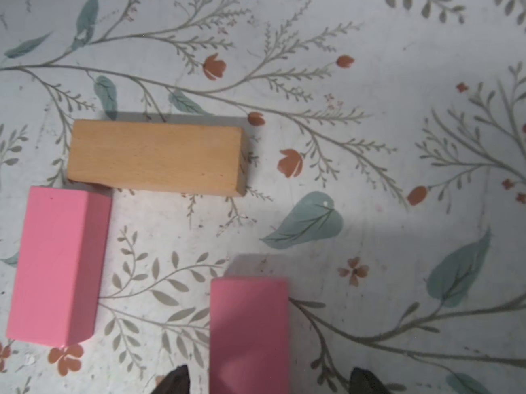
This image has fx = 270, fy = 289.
If the shaded pink block at pixel (248, 328) tows the bright pink block at pixel (58, 264) behind it, which way is the pair heading in the image, left or right?

Right

Suppose the wrist-camera picture is spun 180 degrees. Of the tan block at pixel (154, 158) or the bright pink block at pixel (58, 264), which ends up closer to the image's bottom?

The tan block

If this photo were flipped top-to-bottom, on which side would the tan block at pixel (154, 158) appear, right or left?

Left

If the robot finishes with the bright pink block at pixel (58, 264) and moves on to the shaded pink block at pixel (248, 328), is its sideways motion in the image to the left or right?

Right

